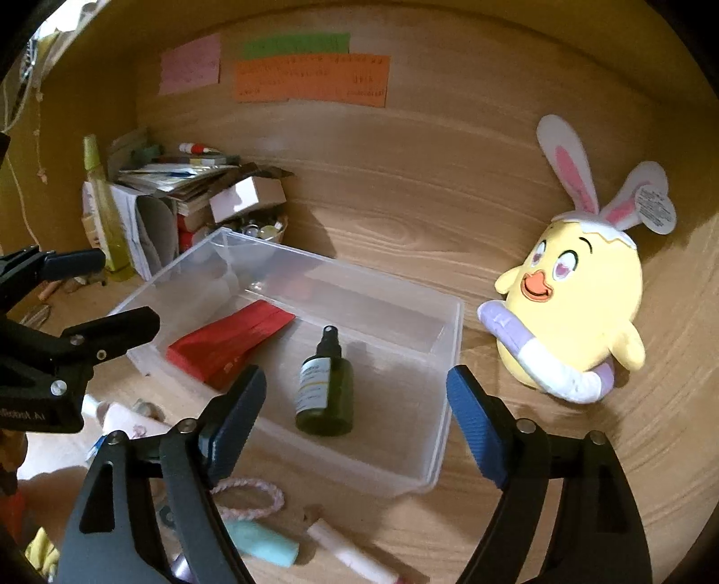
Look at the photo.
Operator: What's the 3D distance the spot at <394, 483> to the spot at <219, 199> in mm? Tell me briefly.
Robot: The distance separating the spot at <394, 483> and the spot at <219, 199> is roughly 336 mm.
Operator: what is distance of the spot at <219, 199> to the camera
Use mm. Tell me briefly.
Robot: The camera is separated from the spot at <219, 199> by 297 mm.
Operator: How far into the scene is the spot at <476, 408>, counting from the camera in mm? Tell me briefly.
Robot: The camera is separated from the spot at <476, 408> by 82 mm.
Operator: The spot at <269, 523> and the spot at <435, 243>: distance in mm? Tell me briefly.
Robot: Taking depth into account, the spot at <269, 523> and the spot at <435, 243> are 337 mm apart.
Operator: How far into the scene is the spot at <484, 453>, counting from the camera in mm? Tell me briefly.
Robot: Relative to the camera, the spot at <484, 453> sits at a depth of 71 mm.
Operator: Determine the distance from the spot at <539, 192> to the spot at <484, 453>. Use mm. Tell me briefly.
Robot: As the crow flies, the spot at <539, 192> to the spot at <484, 453> is 298 mm.
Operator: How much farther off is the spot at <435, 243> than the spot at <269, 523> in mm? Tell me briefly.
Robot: With the spot at <269, 523> set to zero depth, the spot at <435, 243> sits at 195 mm.
